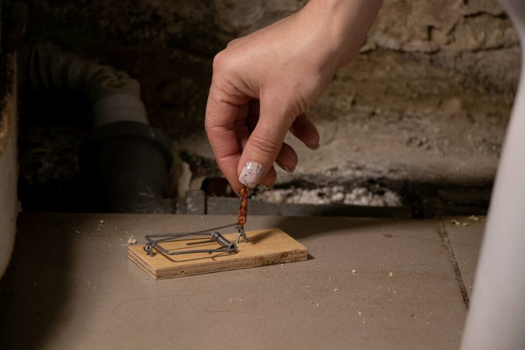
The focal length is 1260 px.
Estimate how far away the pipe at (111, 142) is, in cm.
99.8
